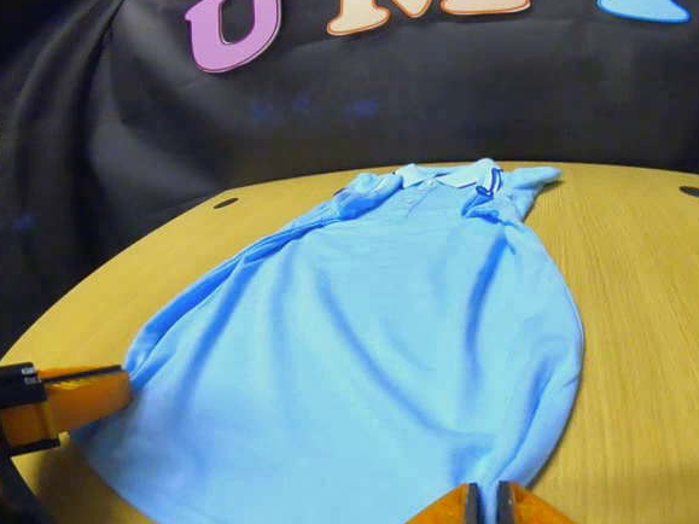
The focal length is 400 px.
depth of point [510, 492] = 0.105 m
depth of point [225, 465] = 0.178 m
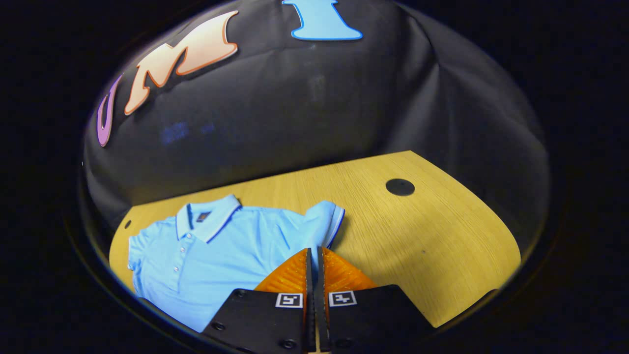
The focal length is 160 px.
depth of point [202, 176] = 0.317 m
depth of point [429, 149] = 0.422 m
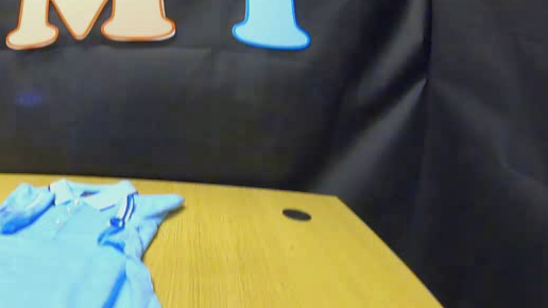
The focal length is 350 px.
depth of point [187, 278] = 0.346 m
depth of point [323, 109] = 0.780 m
